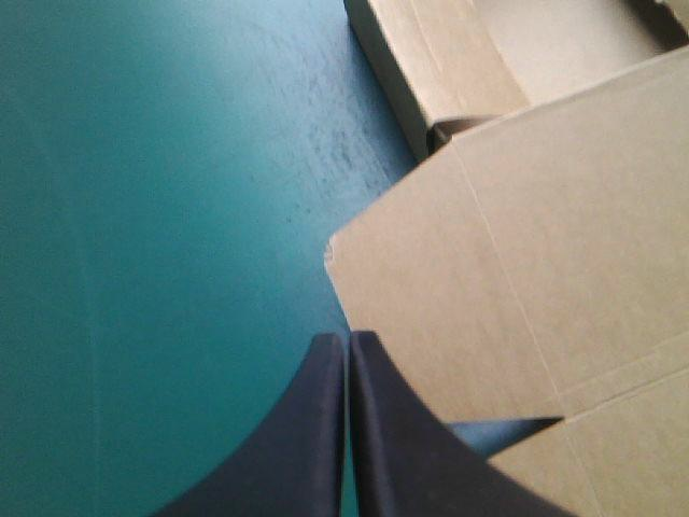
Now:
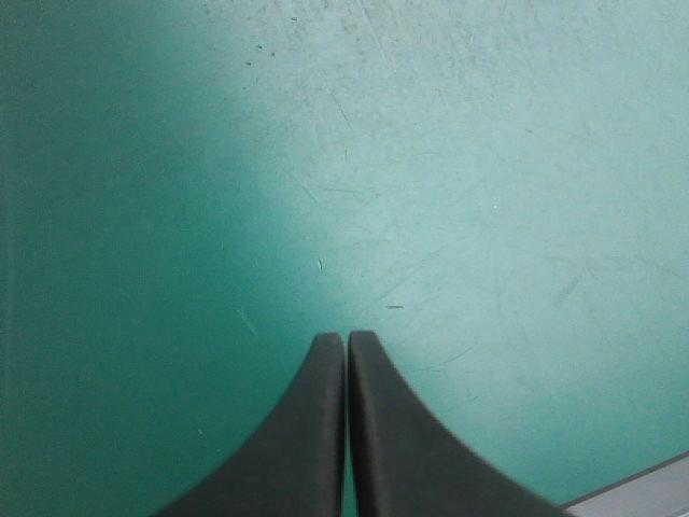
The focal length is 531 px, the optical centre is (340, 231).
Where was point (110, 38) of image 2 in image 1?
[175, 203]
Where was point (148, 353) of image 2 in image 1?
hidden
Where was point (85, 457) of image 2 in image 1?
out of view
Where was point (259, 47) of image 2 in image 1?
[297, 206]
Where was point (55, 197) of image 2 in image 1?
[132, 342]
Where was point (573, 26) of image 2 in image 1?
[562, 175]
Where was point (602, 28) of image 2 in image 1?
[588, 176]
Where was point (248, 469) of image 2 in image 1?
on the gripper
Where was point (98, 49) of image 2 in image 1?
[165, 213]
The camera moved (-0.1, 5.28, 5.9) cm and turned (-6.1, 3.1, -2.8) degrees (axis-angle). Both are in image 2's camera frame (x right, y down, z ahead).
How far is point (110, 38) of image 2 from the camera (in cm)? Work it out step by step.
In image 1: (175, 203)
Lens distortion: small
Without the rotation = (175, 203) rotated by (6.1, -3.1, 2.8) degrees = (144, 136)
Parallax in y = 136 - 38 = 98 px
Pixels from centre = 136 - 231 = -95 px
Depth = (focal length * move down - pixels from centre * move ahead) / parallax = (531 * 5.28 - (-95) * 5.9) / 98 = (2803.68 - (-560.5)) / 98 = 3364.18 / 98 = 34.3 cm
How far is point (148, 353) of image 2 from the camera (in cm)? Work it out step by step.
In image 1: hidden, so can't triangulate
Estimated depth ~ 31.0 cm
